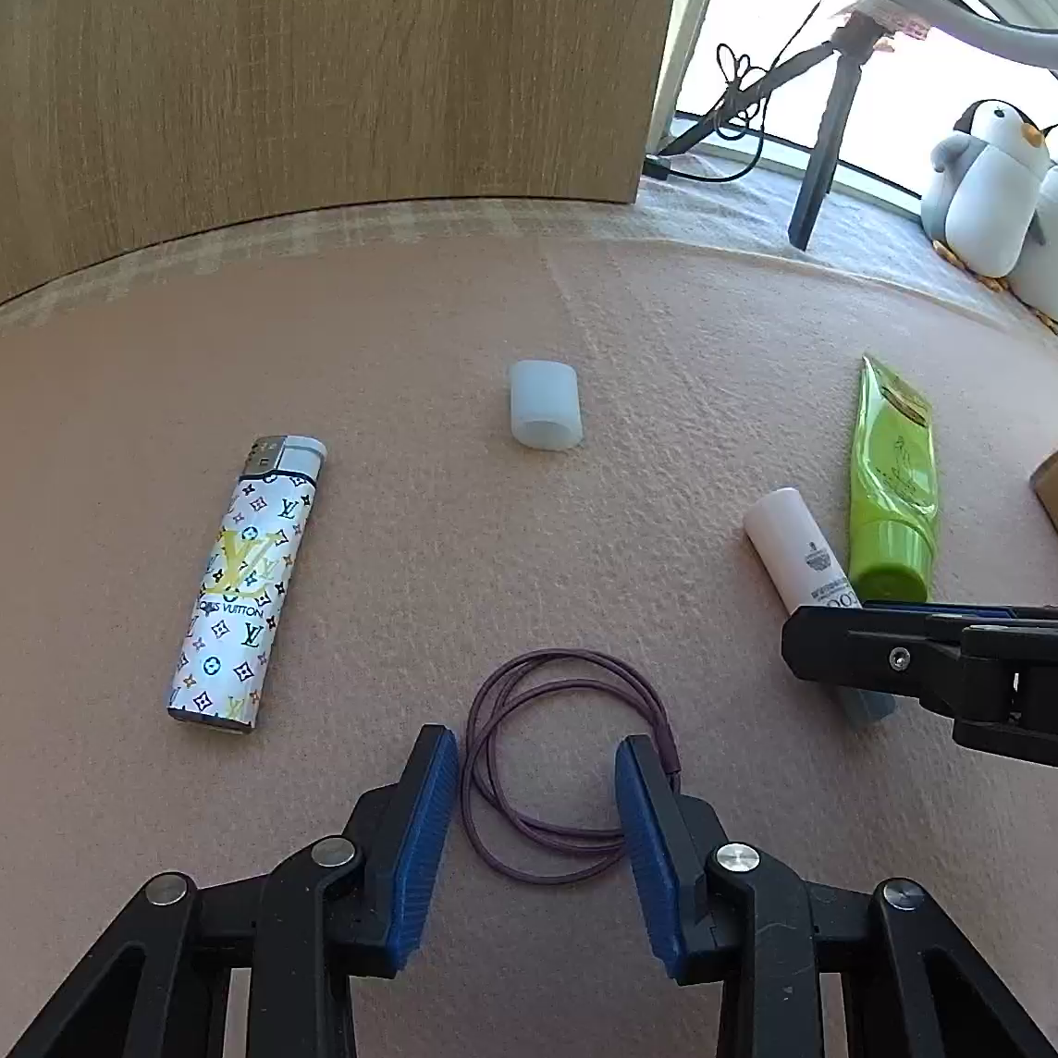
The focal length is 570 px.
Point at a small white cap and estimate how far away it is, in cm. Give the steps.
Pixel: (542, 406)
Opposite edges: (509, 405), (580, 405)
Apparent span = 580 - 509 = 71 px
True span ≈ 2.2 cm
Depth = focal length · true span / apparent span = 570 · 2.2 / 71 = 17.7 cm
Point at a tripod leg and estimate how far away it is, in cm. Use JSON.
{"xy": [819, 168], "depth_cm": 25.2}
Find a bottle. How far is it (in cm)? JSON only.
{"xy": [795, 542], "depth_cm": 15.4}
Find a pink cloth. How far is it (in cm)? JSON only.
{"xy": [442, 338], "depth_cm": 18.8}
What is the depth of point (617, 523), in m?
0.162
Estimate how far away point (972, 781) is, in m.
0.143
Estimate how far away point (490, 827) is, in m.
0.121
